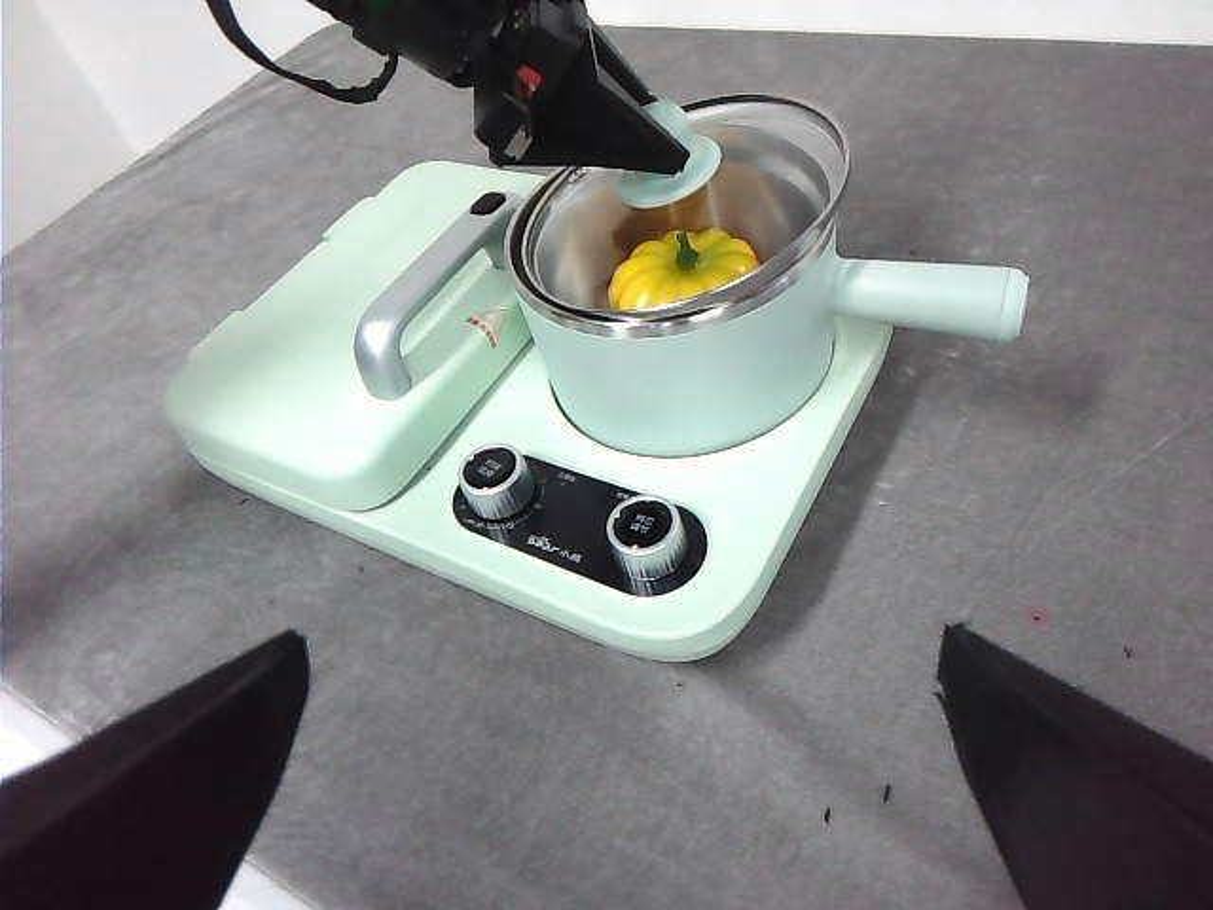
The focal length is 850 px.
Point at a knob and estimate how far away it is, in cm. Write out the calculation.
Location: (495, 478)
Edge pixels: (480, 448), (513, 514)
Size in pixels = √((513 - 480)² + (514 - 448)²) = 74 px
Physical size ≈ 3.8 cm
Distance from the camera = focal length · physical size / size in pixels = 850 · 3.8 / 74 = 43.6 cm
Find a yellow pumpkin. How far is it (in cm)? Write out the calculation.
Location: (675, 266)
Edge pixels: (609, 288), (746, 242)
Size in pixels = √((746 - 609)² + (288 - 242)²) = 145 px
Physical size ≈ 7.3 cm
Distance from the camera = focal length · physical size / size in pixels = 850 · 7.3 / 145 = 42.8 cm
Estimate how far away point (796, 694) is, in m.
0.387
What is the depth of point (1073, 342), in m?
0.490
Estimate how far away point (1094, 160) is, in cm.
59.1
